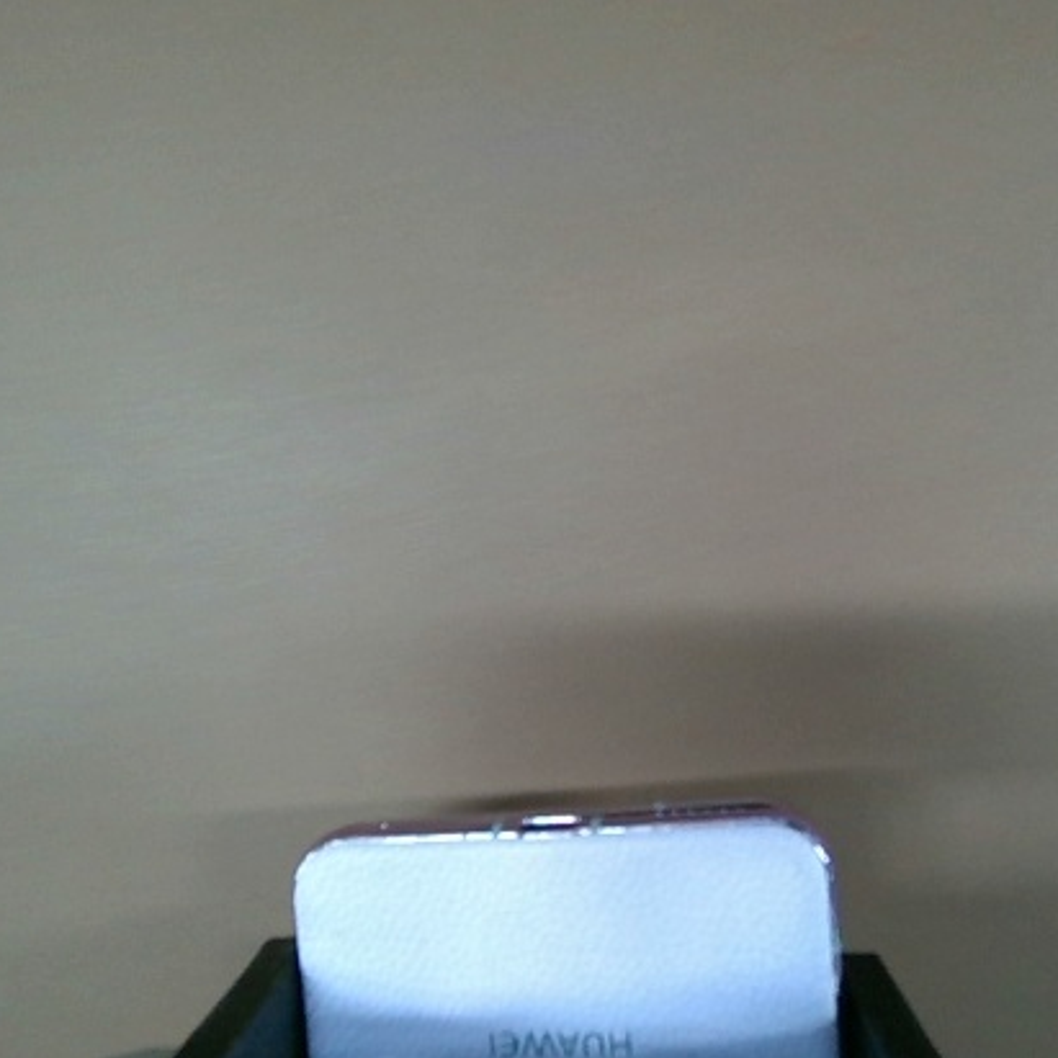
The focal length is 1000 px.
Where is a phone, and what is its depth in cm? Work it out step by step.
Pixel: (570, 1007)
Opposite edges: (310, 1038), (835, 1014)
Apparent size = sqrt((835 - 310)^2 + (1038 - 1014)^2) = 526 px
Physical size ≈ 7.3 cm
Depth = focal length * physical size / apparent size = 1000 * 7.3 / 526 = 13.9 cm
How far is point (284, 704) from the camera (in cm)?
18.5
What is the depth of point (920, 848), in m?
0.19
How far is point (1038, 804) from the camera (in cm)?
18.9
